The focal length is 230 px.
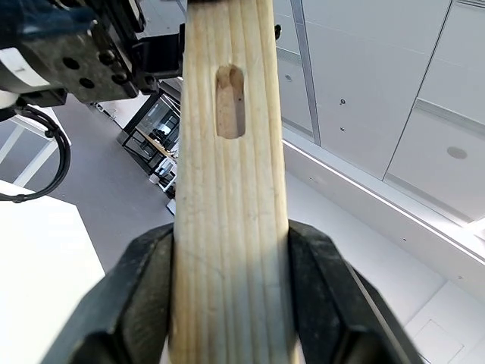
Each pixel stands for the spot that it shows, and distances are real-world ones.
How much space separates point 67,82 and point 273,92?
11.9 centimetres

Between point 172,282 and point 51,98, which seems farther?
point 51,98

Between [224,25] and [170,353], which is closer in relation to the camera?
[170,353]

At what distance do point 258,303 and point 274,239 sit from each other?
0.021 m

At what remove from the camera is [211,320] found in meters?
0.075

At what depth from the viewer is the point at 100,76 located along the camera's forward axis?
0.395 feet

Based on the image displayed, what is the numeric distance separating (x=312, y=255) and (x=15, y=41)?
173 mm

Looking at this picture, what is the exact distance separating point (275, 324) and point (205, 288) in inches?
1.00

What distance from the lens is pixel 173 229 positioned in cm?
8.4

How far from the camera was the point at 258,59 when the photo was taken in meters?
0.099

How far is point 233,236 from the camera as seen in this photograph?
8.2 cm

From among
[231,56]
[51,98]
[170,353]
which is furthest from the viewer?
[51,98]

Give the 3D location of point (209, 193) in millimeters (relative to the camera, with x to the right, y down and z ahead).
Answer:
(-12, -2, 86)

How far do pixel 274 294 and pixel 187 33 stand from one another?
0.371ft

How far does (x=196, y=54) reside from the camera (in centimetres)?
9.9

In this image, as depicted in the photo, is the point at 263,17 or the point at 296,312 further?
the point at 263,17

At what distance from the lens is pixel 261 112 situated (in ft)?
0.300

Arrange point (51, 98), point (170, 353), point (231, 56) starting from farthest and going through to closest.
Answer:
point (51, 98)
point (231, 56)
point (170, 353)

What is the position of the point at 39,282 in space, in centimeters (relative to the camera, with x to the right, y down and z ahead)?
(-40.6, 16.9, 46.1)

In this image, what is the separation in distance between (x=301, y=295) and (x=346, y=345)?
0.019 meters

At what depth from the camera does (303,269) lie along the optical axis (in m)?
0.070

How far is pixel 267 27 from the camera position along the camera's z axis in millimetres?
101

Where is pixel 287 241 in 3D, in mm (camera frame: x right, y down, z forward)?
(16, 15, 81)
